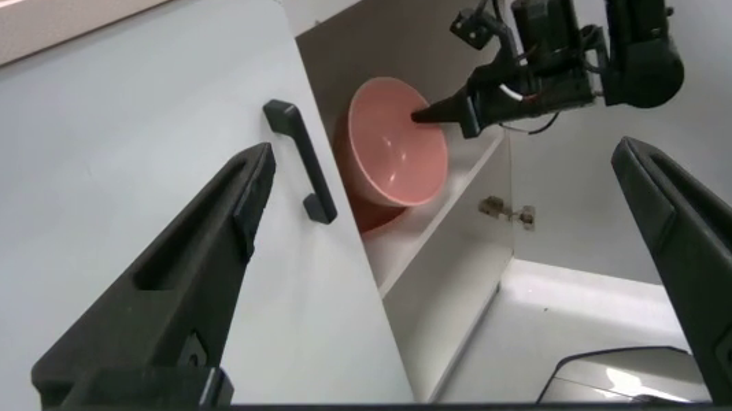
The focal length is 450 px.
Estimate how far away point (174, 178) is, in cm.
25.1
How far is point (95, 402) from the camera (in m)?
0.060
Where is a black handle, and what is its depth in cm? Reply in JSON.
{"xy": [281, 113], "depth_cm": 29.4}
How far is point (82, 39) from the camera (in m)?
0.199
